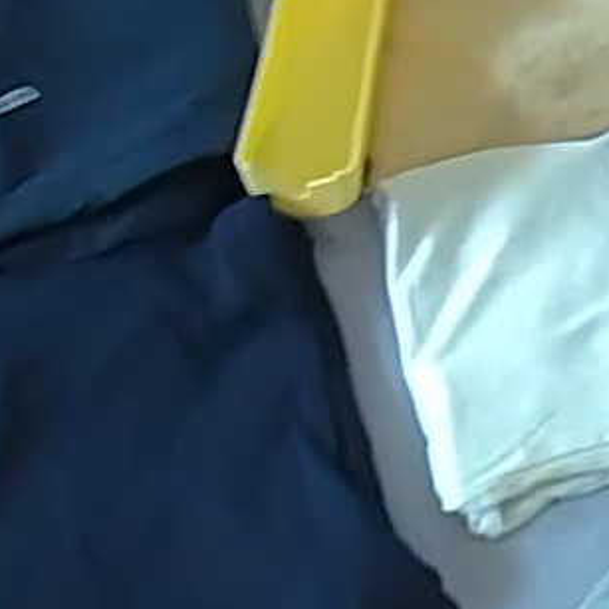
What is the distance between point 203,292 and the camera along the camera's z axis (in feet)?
1.729

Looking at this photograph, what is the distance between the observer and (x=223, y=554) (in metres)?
0.496

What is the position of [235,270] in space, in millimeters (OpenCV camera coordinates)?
(-32, -16, 523)

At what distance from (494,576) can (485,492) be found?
0.037 meters

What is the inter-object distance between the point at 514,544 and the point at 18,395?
0.763ft

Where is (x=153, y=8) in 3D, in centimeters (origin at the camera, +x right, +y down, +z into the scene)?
(-8.4, -16.5, 61.8)

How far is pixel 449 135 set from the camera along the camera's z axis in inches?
22.27

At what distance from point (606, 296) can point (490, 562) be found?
5.39 inches

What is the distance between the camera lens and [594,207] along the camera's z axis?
558 mm

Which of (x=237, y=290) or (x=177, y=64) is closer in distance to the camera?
(x=237, y=290)

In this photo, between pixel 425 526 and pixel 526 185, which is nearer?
pixel 425 526

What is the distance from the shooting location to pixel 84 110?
0.566 meters

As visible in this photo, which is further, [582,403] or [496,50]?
[496,50]

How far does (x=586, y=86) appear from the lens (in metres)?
0.566

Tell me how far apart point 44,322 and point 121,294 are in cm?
3.8

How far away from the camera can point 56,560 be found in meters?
0.494

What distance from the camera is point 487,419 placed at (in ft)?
1.654

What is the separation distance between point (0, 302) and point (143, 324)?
7.2 cm

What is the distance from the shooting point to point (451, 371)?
1.698 feet

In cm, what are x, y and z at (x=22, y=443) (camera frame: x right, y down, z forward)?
(-12.6, 6.2, 50.9)

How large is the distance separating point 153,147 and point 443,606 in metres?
0.246
